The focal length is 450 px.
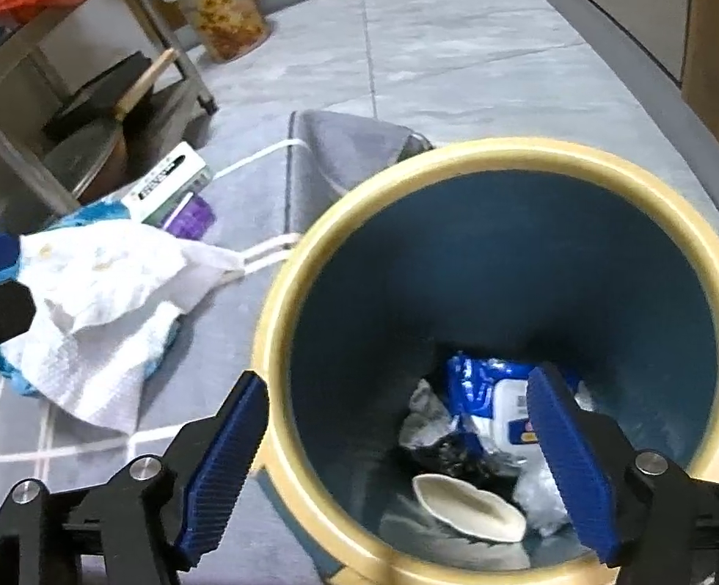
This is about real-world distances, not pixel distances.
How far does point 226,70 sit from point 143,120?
386 mm

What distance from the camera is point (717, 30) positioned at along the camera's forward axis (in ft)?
0.981

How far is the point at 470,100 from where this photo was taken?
70.5cm

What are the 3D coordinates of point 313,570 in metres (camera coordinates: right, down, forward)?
(-0.027, 0.145, 0.203)

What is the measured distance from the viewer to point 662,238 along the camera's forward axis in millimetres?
209

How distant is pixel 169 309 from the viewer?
11.75 inches

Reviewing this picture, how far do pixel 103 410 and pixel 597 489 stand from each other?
0.301 m

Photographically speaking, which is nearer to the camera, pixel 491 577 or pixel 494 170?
pixel 491 577

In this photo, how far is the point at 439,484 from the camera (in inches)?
12.12

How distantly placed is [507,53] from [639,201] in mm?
686

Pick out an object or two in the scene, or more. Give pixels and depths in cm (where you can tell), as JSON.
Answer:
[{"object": "clear plastic bag", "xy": [543, 500]}, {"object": "blue-and-white wrapper", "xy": [491, 401], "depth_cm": 33.0}, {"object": "crushed white cup", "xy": [469, 507], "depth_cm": 30.5}, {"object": "crumpled white paper towel", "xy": [99, 305], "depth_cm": 27.6}]

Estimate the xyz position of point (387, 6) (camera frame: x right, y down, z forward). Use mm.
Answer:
(62, -765, 1037)

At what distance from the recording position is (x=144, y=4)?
29.13 inches

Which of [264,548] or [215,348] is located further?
[215,348]

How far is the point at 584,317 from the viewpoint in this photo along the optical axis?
0.331 metres

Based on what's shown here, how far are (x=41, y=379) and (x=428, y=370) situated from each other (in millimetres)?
333

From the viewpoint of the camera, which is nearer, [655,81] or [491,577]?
[491,577]

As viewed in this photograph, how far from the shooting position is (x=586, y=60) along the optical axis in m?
0.671
